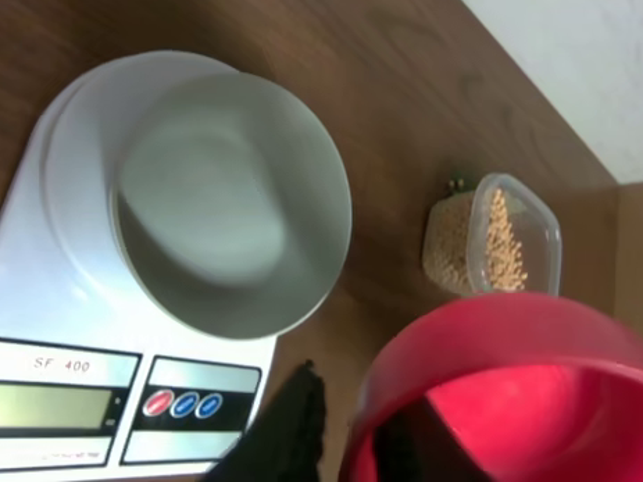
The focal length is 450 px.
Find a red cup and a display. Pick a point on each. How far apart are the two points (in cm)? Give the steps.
Red cup: at (564, 407), depth ≈ 11.3 cm
Display: at (11, 406), depth ≈ 18.9 cm
Difference across the image ≈ 20.1 cm
Depth difference = 18.9 - 11.3 = 7.6 cm
Distance = √(difference across the image² + depth difference²) = √(20.1² + 7.6²) = 21.5 cm
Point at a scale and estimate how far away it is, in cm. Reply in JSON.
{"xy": [89, 392], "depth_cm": 20.9}
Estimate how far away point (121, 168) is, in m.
0.200
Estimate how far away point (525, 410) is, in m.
0.112
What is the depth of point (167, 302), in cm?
18.3
